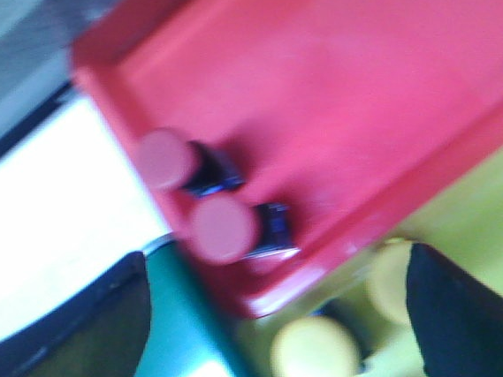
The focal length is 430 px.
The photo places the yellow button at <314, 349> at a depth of 20.3 centimetres.
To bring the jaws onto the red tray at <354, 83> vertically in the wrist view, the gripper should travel 1.7 centimetres up.
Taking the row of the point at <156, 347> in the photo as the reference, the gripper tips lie above it.
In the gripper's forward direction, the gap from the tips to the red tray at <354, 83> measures 19.9 centimetres.
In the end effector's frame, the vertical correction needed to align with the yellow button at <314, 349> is 8.2 centimetres down.
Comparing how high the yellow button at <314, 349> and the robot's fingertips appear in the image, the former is lower.
